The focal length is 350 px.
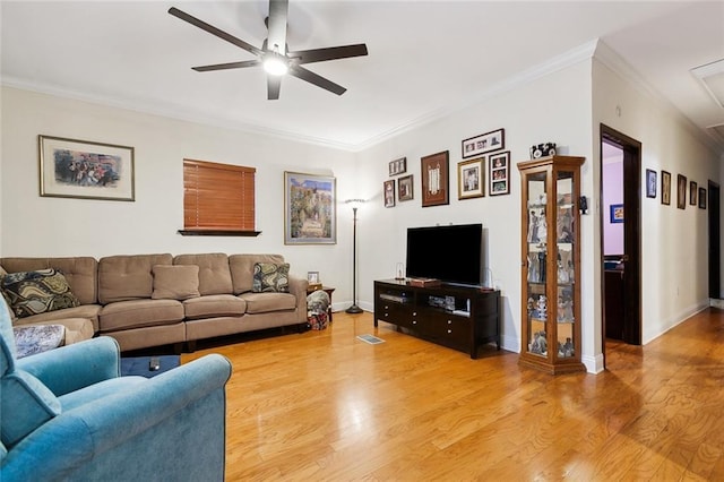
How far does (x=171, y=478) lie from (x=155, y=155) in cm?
392

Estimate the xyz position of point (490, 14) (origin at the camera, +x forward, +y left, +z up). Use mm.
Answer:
(2416, -879, 1552)

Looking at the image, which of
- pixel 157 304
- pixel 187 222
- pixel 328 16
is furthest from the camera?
pixel 187 222

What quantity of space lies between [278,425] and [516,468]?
1276mm

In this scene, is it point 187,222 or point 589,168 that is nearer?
point 589,168

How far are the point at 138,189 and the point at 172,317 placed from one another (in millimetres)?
1610

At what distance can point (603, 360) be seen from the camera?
2949 millimetres

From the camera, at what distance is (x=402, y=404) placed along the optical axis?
2311mm

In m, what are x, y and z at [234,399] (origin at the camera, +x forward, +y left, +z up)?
(2.42, 0.87, -1.09)

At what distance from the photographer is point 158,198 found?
4.11m

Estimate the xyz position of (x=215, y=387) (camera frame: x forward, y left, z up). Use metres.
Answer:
(1.20, 0.50, -0.50)

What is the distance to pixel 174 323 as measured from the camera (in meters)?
3.42

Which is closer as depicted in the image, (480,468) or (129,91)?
(480,468)

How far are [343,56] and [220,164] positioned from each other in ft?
9.03

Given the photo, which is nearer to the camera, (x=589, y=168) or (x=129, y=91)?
(x=589, y=168)

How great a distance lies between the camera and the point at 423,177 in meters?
4.40

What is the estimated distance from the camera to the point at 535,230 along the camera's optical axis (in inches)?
119

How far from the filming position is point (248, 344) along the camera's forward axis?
12.2ft

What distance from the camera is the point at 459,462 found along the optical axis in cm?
170

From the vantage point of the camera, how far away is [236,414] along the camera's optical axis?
86.9 inches

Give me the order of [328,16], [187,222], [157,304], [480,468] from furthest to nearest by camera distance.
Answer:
1. [187,222]
2. [157,304]
3. [328,16]
4. [480,468]

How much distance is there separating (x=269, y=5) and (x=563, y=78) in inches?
96.0

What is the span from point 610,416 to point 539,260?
1258mm
